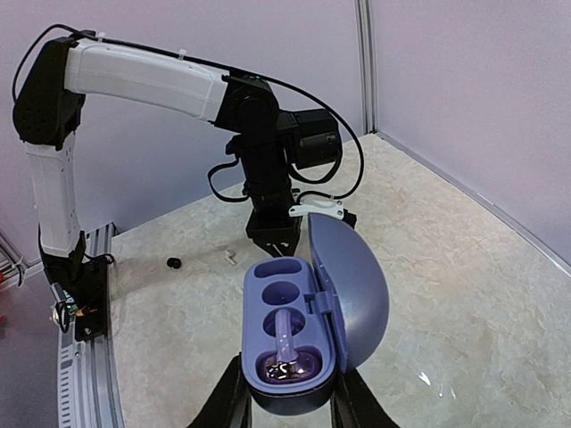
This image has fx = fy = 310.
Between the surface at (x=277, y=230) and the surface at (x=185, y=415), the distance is 0.28 m.
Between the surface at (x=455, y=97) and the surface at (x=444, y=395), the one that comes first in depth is the surface at (x=444, y=395).
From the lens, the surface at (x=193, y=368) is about 0.37 m away.
